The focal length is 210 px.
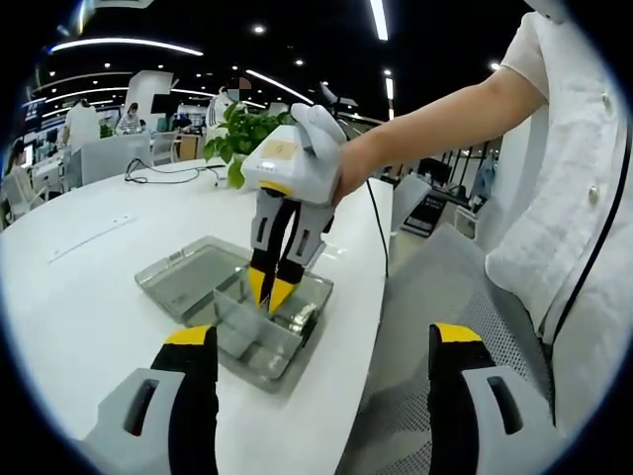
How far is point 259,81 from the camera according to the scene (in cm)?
401.3

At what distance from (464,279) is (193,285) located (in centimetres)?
35.3

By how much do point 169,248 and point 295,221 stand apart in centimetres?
27.8

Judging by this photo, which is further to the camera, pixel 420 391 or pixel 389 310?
pixel 389 310

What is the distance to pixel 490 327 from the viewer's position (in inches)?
5.67

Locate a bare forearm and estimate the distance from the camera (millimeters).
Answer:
[434,125], 196 millimeters

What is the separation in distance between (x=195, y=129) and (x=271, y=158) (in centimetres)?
523.7

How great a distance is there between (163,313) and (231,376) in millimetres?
126

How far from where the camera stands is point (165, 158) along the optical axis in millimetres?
2178

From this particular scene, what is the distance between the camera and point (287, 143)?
0.141m

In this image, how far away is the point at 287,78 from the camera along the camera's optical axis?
3989 mm

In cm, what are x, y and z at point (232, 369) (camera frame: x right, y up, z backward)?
(-9.3, -13.8, -17.2)

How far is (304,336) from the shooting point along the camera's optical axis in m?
0.196

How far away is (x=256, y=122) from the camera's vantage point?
0.594m

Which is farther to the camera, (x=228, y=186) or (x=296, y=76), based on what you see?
(x=296, y=76)

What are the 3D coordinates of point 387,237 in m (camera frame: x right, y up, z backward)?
(0.193, -0.002, -0.592)

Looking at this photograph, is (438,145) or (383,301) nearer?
(438,145)

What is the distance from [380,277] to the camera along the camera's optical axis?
0.395 meters
